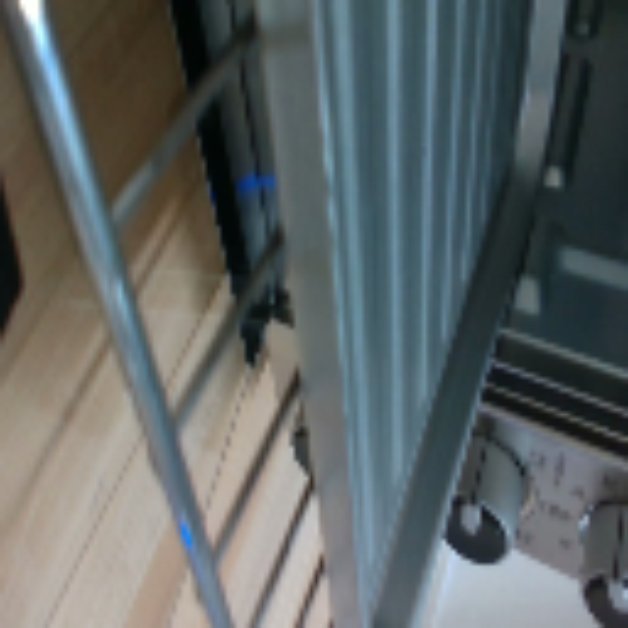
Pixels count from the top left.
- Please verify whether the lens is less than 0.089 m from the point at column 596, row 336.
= No
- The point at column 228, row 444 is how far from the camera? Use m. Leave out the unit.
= 0.296
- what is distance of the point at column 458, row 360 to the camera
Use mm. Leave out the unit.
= 208
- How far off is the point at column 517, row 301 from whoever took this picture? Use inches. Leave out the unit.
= 9.1
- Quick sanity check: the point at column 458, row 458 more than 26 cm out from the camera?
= No
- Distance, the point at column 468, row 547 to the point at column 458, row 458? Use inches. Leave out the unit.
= 2.4
